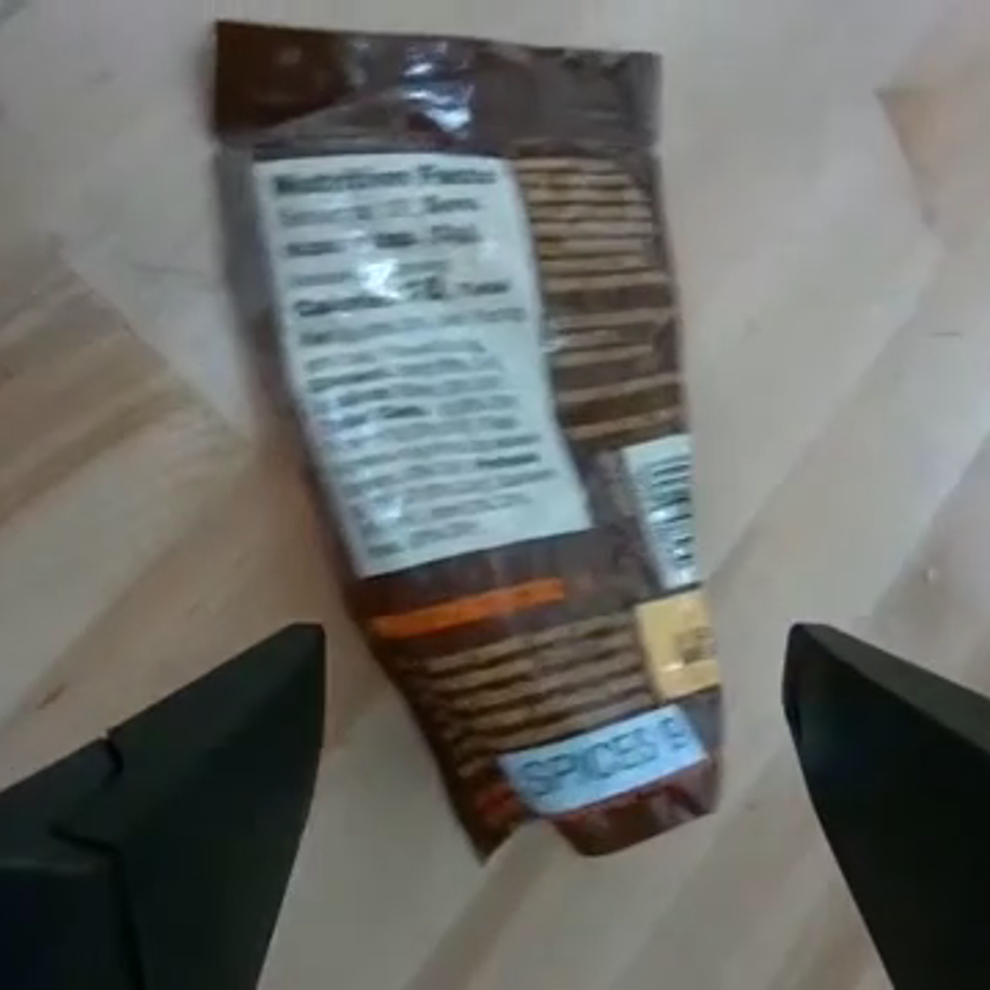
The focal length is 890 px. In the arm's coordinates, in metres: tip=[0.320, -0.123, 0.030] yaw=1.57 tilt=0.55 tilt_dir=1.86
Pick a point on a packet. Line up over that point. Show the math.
Packet: at (477, 438)
Going straight down, the gripper lands at: (482, 613)
Offset right in the image: about 0.006 m
Offset up in the image: about 0.024 m
Image right, in the arm's axes = (cos(yaw), sin(yaw)) = (cos(1.57), sin(1.57)) = (0.001, 1.000)
Image up, in the arm's axes = (-sin(yaw), cos(yaw)) = (-1.000, 0.001)
Move = offset right * image right + offset up * image up = 0.006 * (0.001, 1.000) + 0.024 * (-1.000, 0.001) = (-0.024, 0.006) m
New position = tip + move = (0.320, -0.123) + (-0.024, 0.006) = (0.296, -0.117) m
Distance to move = sqrt((-0.024)^2 + 0.006^2) = 0.025 m
Lined up before the move (within 0.02 m)? 0.025 >= 0.02, so no
